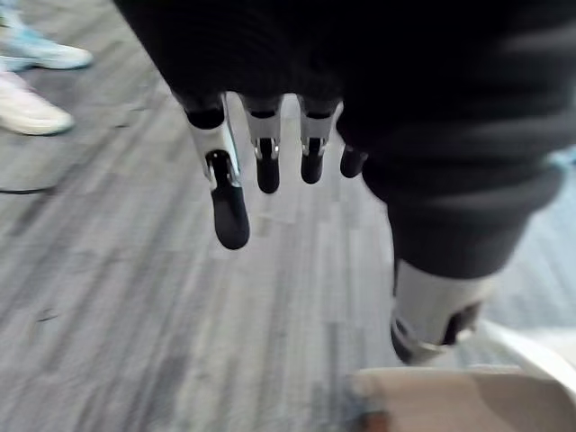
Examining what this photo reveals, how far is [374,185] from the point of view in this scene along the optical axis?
0.069m

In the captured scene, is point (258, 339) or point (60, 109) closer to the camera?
point (258, 339)

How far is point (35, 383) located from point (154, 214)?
362mm

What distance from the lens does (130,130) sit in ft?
2.602

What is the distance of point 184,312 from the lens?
533 millimetres

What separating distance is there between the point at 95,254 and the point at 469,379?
2.232 ft

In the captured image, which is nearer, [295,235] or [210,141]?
[210,141]

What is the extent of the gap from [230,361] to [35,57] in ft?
3.651

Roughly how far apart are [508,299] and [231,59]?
2.942ft

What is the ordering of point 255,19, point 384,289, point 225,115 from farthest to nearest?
1. point 384,289
2. point 225,115
3. point 255,19

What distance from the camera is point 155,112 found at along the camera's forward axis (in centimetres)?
85.8

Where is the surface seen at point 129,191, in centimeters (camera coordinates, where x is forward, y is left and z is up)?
(67.0, 40.8, 8.0)

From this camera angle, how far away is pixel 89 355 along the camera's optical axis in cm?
46.6

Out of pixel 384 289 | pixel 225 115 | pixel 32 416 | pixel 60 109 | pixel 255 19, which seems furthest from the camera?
pixel 60 109

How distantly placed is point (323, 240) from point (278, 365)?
30.6 cm

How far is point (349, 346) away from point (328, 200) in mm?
388

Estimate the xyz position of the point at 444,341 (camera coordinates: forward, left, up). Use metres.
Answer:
(0.094, -0.051, -0.040)

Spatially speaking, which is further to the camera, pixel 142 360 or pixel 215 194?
pixel 142 360

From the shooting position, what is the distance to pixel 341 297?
613mm

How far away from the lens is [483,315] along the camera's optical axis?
665 millimetres

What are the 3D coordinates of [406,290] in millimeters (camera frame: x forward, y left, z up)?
(86, -35, -21)

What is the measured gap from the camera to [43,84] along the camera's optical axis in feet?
2.704

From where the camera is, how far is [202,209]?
68.2 centimetres
